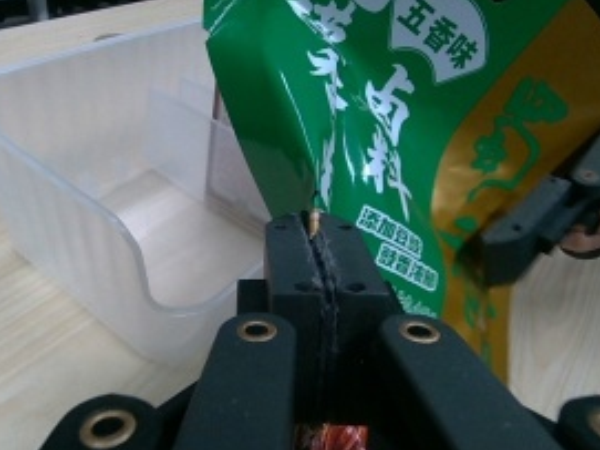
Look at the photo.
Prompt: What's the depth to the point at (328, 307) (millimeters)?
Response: Roughly 79 mm.

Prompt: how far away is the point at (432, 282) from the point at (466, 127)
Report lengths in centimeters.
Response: About 5.6 cm, straight-line.

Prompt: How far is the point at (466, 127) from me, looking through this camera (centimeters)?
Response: Roughly 16.9 cm from the viewpoint.

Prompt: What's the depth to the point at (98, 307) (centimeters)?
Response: Roughly 21.7 cm.

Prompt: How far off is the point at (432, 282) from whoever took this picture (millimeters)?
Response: Around 153 mm.

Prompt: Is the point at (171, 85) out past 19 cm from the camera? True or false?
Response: true

